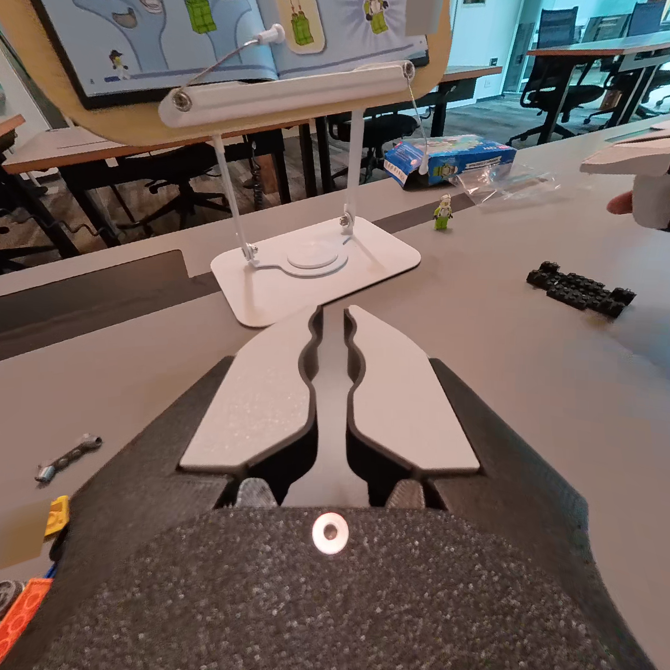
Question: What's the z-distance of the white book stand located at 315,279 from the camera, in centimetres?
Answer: About 33.1 centimetres.

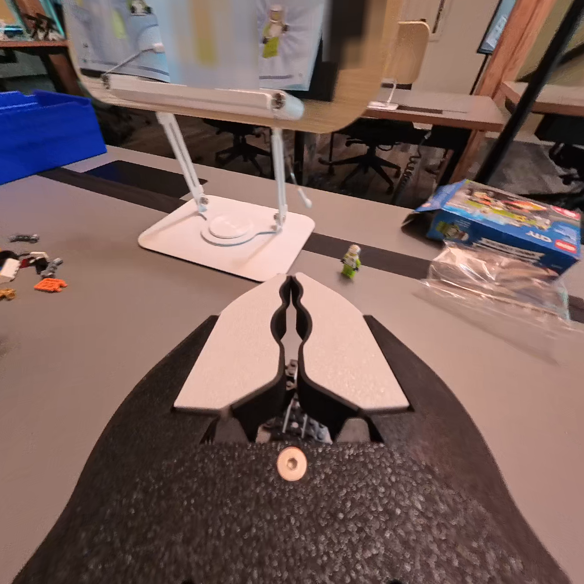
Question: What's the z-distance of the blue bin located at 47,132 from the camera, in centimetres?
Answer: About 48.2 centimetres.

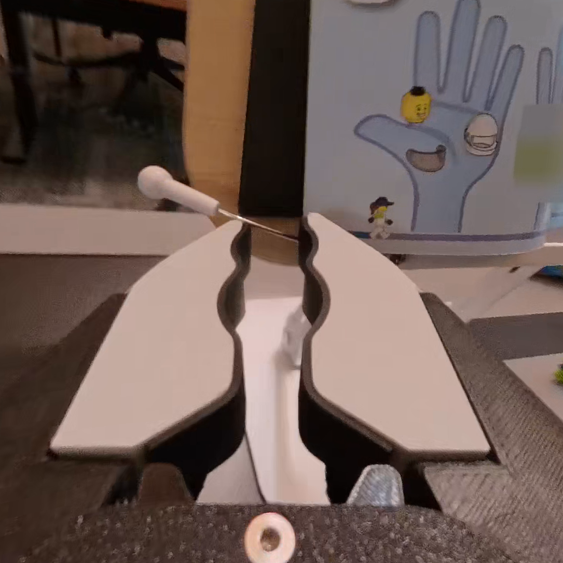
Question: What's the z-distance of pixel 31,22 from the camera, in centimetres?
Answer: About 237.0 centimetres.

